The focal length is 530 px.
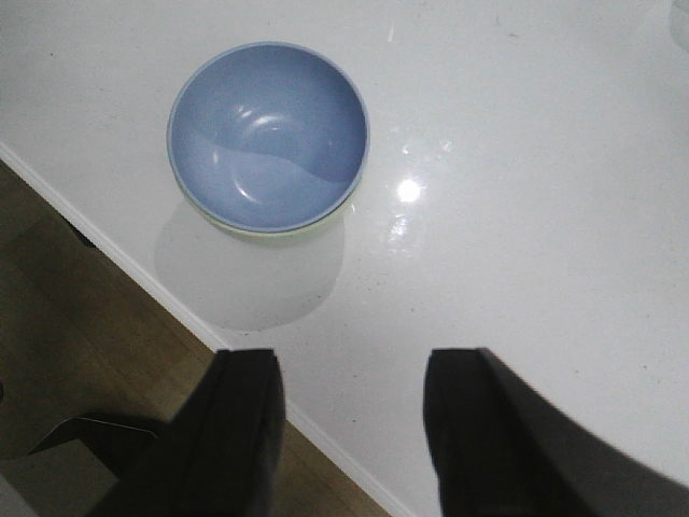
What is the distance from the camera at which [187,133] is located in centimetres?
36.9

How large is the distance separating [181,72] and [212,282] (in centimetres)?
20.3

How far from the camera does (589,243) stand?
1.368 ft

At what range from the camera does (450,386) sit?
0.320ft

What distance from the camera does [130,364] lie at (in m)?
1.067

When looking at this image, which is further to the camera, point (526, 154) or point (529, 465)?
point (526, 154)

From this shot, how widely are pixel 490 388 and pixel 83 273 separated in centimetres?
119.9

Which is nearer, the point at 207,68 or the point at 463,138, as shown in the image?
the point at 207,68

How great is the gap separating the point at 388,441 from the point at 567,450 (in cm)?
28.7

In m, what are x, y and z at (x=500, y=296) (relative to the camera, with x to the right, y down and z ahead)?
(0.118, 0.038, 0.394)

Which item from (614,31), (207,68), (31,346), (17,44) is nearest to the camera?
(207,68)

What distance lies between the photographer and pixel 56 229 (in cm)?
118.4

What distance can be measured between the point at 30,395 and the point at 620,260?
106.0cm

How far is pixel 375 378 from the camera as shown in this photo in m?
0.363

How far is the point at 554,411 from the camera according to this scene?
0.284 ft

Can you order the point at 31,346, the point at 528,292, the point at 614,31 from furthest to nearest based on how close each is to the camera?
the point at 31,346 → the point at 614,31 → the point at 528,292

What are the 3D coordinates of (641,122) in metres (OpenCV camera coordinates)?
(0.266, -0.110, 0.474)

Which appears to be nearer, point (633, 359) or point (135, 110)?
point (633, 359)

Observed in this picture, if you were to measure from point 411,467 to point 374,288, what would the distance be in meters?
0.123

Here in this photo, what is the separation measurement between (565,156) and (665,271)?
120mm

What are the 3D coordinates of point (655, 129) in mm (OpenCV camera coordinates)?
(276, -102, 471)

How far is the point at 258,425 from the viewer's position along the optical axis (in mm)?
87

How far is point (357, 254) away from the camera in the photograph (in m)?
0.403
